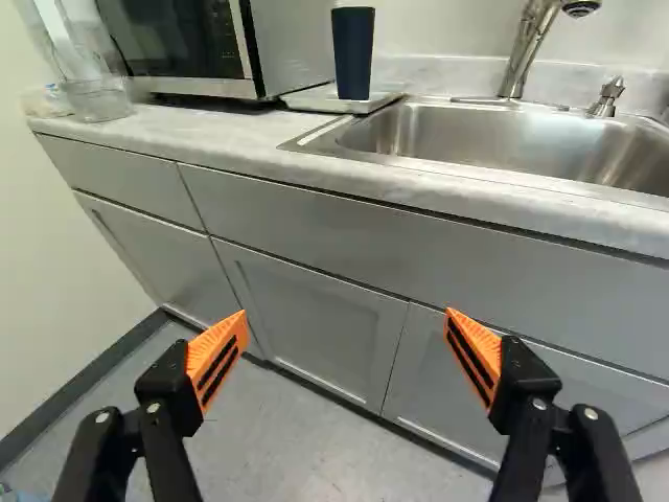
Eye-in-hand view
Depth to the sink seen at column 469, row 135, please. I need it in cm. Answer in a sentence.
From where the picture was taken, the sink seen at column 469, row 135 is about 62.6 centimeters away.
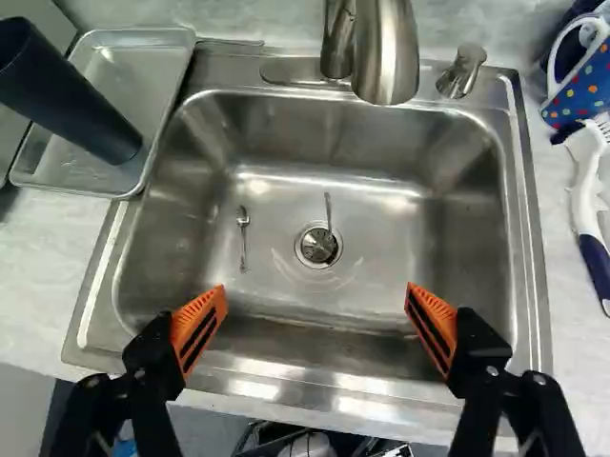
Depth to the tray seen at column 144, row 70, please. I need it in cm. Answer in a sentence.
From where the picture was taken, the tray seen at column 144, row 70 is about 40.3 centimeters away.
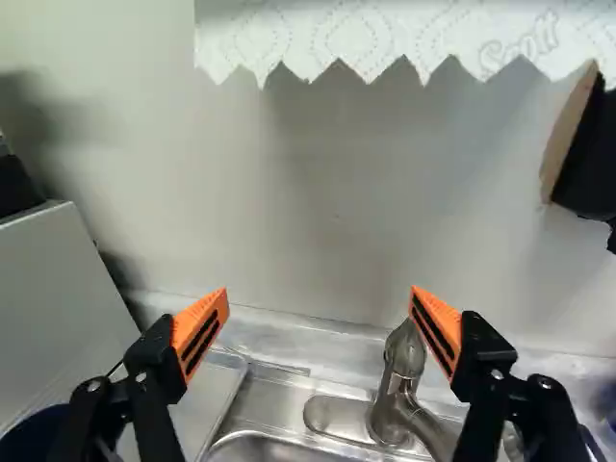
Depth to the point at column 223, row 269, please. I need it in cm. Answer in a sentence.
From where the picture was taken, the point at column 223, row 269 is about 42.1 centimeters away.
